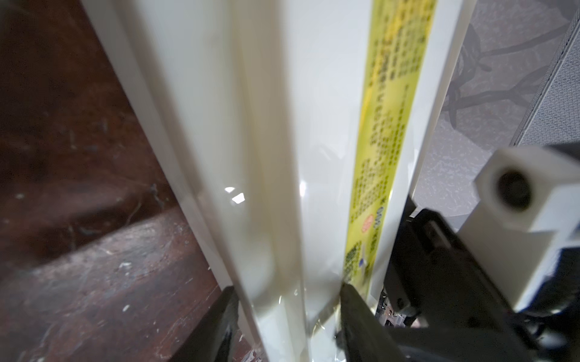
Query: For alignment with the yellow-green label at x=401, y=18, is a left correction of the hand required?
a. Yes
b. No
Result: b.
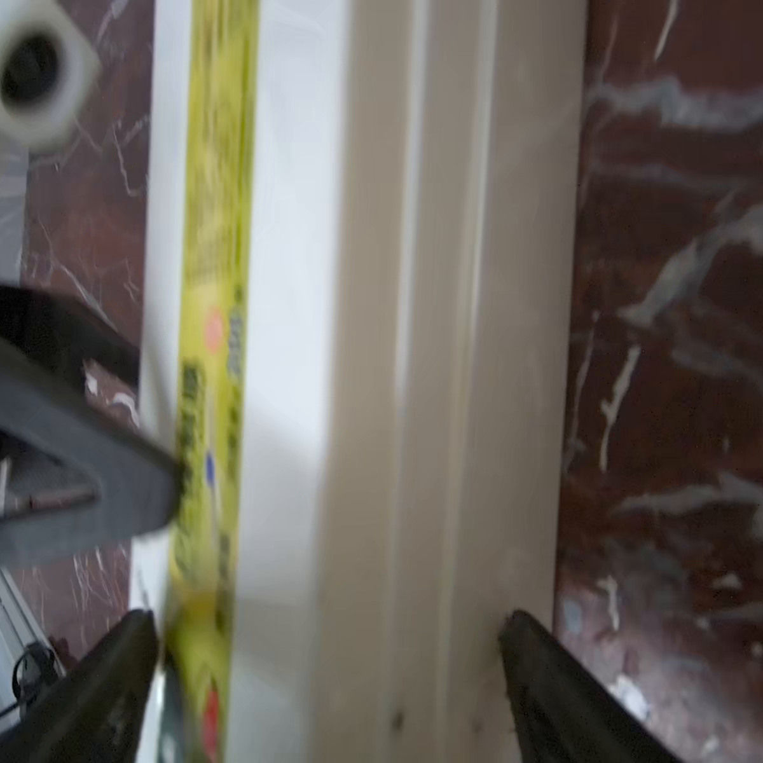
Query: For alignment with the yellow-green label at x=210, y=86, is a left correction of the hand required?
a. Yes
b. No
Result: a.
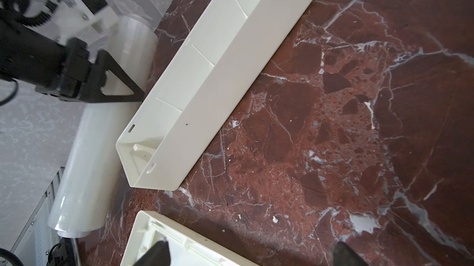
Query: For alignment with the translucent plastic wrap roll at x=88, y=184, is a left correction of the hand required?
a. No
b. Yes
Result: b.
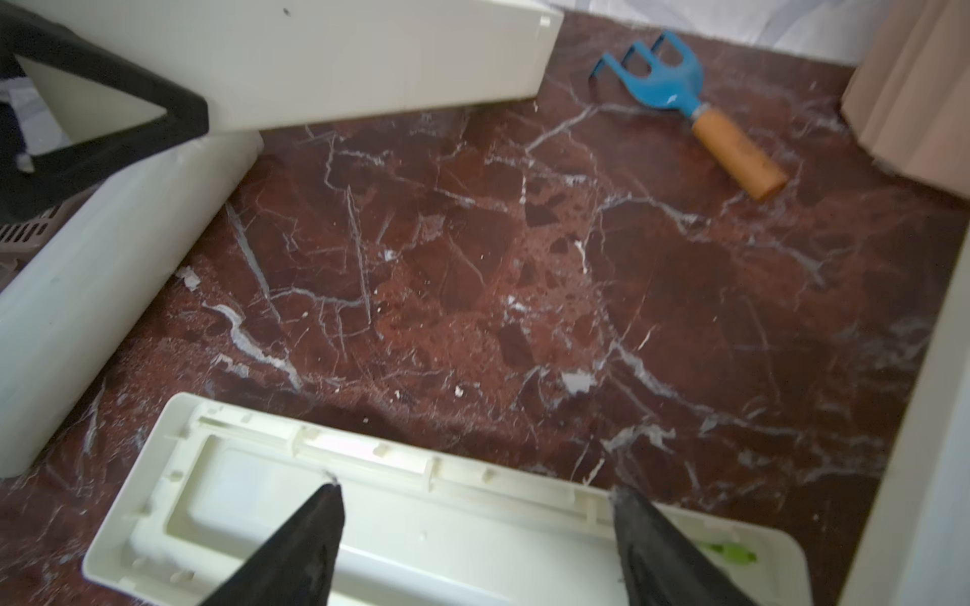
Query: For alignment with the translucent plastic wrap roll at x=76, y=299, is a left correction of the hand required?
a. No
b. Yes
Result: b.
